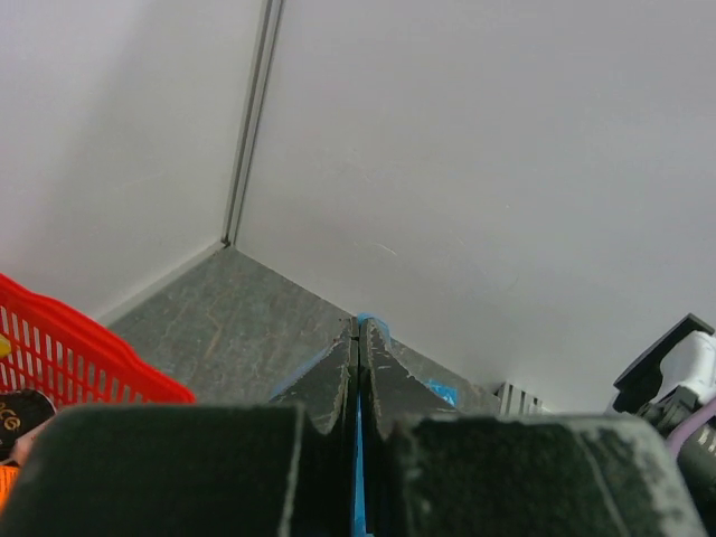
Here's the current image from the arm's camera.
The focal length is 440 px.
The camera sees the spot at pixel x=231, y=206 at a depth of 39.5 inches.
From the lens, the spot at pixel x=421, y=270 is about 36.1 inches away.
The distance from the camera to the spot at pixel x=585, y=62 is 25.7 inches.
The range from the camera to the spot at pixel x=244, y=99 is 33.5 inches.
